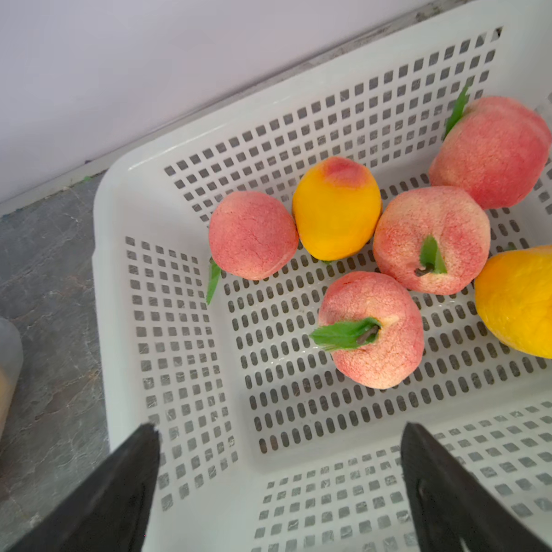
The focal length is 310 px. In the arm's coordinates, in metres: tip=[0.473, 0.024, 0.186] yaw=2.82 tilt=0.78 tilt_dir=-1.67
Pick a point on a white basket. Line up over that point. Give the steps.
White basket: pixel (120, 192)
Where the gripper would land: (321, 398)
Offset right in the picture ≈ -0.131 m
Offset up in the picture ≈ 0.133 m
Picture right, in the arm's axes = (cos(yaw), sin(yaw)) = (cos(2.82), sin(2.82)) = (-0.949, 0.316)
Picture up, in the arm's axes = (-sin(yaw), cos(yaw)) = (-0.316, -0.949)
Move = offset right · picture right + offset up · picture up = -0.131 · (-0.949, 0.316) + 0.133 · (-0.316, -0.949) = (0.082, -0.168) m
Goal = tip + move = (0.473, 0.024) + (0.082, -0.168) = (0.555, -0.144) m
Distance to move = √(0.082² + (-0.168)²) = 0.187 m
Lined up already (within 0.02 m)? 0.187 ≥ 0.02, so no
